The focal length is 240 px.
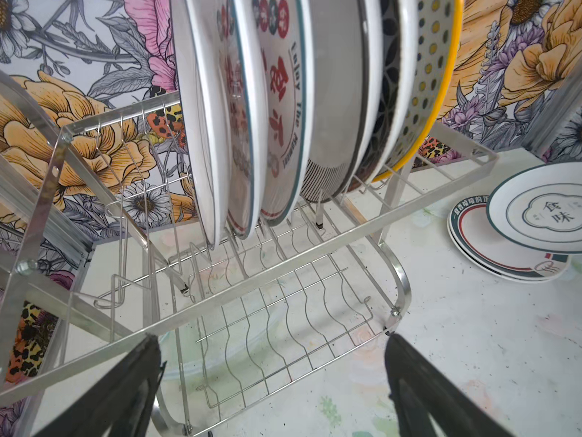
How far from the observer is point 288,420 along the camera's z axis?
1.160 feet

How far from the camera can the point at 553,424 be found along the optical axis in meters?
0.34

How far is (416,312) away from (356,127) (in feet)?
1.31

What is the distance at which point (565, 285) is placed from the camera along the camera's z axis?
1.486 ft

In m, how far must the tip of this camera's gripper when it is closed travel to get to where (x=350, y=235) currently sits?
0.07

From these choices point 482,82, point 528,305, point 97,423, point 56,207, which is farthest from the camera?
point 482,82

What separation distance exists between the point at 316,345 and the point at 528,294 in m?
0.37

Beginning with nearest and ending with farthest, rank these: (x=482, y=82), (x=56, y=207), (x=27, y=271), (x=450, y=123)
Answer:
(x=27, y=271) < (x=56, y=207) < (x=482, y=82) < (x=450, y=123)

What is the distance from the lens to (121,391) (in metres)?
0.07

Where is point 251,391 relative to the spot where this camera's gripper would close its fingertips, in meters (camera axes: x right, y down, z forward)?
(-0.054, 0.195, 0.279)

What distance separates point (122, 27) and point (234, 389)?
53.2 cm

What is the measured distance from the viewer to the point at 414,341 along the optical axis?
40.9cm

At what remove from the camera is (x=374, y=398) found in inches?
14.39

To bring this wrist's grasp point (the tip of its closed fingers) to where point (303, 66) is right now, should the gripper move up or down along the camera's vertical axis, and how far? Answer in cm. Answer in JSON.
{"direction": "up", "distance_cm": 10.7}

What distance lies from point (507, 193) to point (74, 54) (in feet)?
2.50

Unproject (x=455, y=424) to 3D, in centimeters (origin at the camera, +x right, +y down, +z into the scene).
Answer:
(4.2, 4.9, 6.8)

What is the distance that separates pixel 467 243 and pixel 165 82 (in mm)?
611

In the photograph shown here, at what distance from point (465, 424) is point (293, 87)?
0.402ft

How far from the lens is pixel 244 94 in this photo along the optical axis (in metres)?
0.10

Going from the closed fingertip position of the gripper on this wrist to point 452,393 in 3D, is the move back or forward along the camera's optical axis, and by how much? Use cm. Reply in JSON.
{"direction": "back", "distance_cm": 2.3}

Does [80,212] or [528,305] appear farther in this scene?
[80,212]

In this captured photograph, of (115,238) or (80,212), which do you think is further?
(115,238)

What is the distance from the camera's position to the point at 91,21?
12.72 inches

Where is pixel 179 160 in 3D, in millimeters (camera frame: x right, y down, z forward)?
(-240, -116, 503)

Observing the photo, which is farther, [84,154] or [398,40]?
[84,154]

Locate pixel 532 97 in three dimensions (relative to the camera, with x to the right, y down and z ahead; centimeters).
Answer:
(56.2, -26.6, 61.2)

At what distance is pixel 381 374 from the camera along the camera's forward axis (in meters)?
0.38
